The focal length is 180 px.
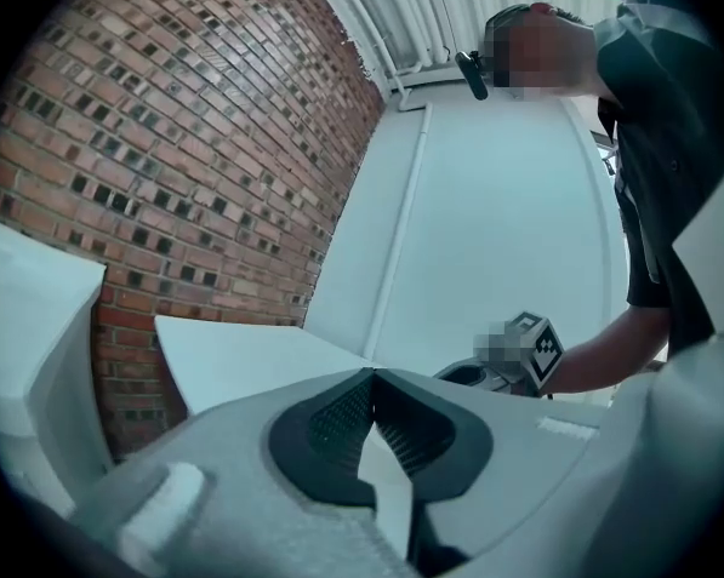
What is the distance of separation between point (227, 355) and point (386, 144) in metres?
1.326

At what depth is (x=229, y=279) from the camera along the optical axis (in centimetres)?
58.5

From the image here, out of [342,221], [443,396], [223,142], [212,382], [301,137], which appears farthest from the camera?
[342,221]

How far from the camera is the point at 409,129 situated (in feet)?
3.017

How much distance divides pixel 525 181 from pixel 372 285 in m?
0.864

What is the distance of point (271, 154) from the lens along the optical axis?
1.863 feet

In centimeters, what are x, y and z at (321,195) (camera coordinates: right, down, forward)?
(-20.5, -47.0, 85.1)

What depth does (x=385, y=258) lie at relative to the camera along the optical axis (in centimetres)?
81.2

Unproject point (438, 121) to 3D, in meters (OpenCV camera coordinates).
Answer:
(0.474, -1.058, 0.843)

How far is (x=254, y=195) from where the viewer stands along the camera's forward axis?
0.576 metres

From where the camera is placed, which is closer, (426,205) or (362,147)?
(426,205)

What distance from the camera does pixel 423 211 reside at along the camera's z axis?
0.776 meters

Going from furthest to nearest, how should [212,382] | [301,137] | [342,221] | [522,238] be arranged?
[342,221]
[301,137]
[522,238]
[212,382]

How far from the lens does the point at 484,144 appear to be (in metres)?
0.685

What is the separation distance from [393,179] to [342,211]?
336mm

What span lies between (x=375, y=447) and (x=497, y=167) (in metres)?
1.108

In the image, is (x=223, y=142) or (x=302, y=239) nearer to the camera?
(x=223, y=142)

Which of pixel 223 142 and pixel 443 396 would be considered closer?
pixel 443 396

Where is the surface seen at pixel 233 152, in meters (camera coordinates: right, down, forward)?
(-0.440, -0.454, 0.455)

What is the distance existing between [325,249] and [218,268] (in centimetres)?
54.1

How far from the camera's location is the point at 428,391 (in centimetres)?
7.3

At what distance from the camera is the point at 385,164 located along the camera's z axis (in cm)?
93.7

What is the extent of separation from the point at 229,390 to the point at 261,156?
29.10 inches
